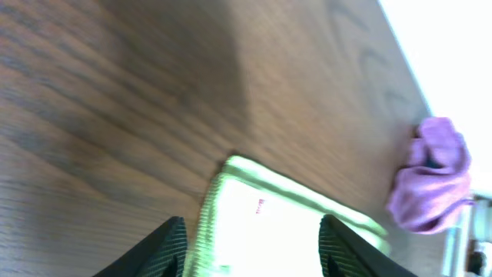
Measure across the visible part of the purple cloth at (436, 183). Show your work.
Actual size ≈ 21.6 cm
Opposite edges: (414, 231), (459, 134)
Size in the image = √((459 - 414)² + (231 - 134)²) = 107 px
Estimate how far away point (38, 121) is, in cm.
11.6
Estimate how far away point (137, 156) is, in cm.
14.6
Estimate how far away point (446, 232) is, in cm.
77.8
